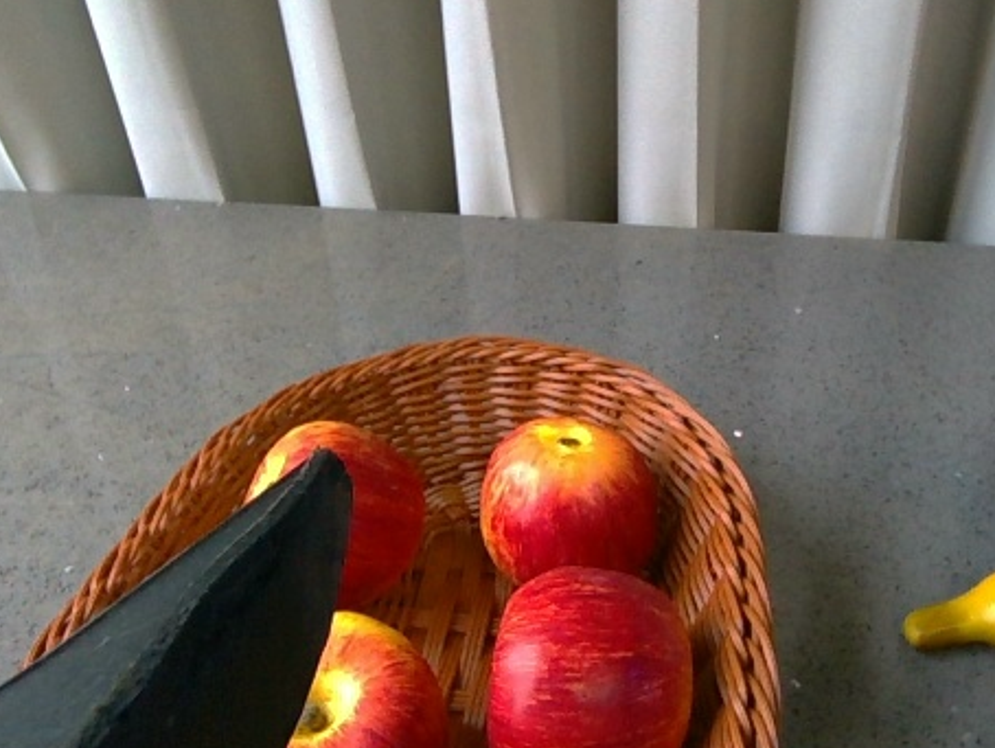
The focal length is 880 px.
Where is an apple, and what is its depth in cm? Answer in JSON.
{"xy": [590, 659], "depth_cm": 25.6}
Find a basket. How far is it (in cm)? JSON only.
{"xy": [445, 395], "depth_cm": 43.1}
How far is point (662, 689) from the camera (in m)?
0.260
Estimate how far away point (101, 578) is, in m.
0.314
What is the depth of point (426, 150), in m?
0.729
